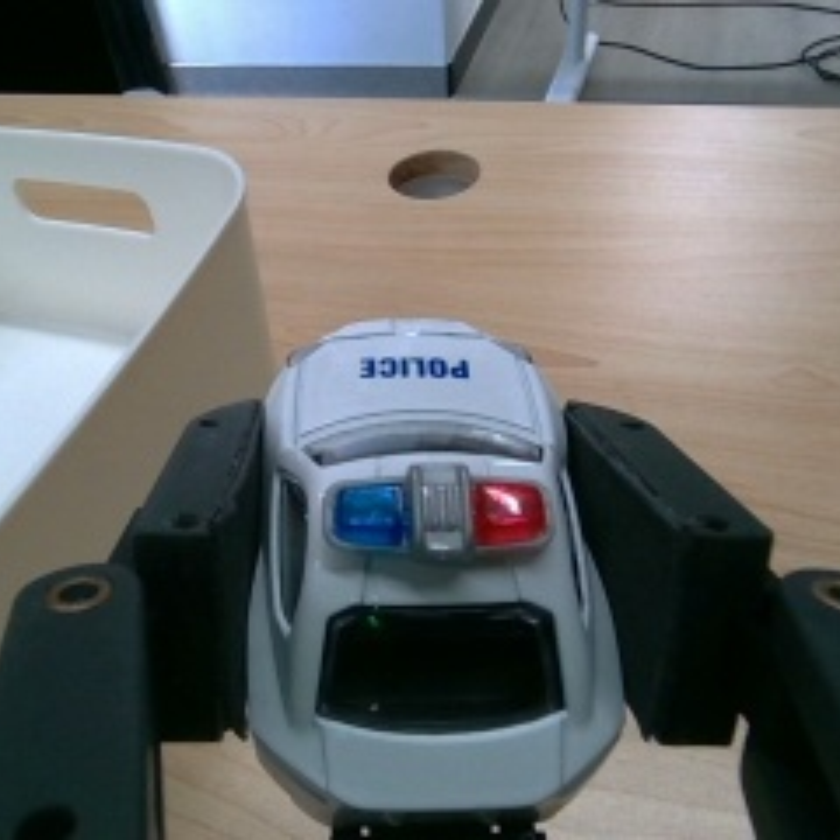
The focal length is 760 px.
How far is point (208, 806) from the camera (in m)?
0.209
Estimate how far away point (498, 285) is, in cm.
34.3
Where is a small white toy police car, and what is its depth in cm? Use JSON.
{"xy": [435, 684], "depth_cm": 7.6}
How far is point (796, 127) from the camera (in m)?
0.398
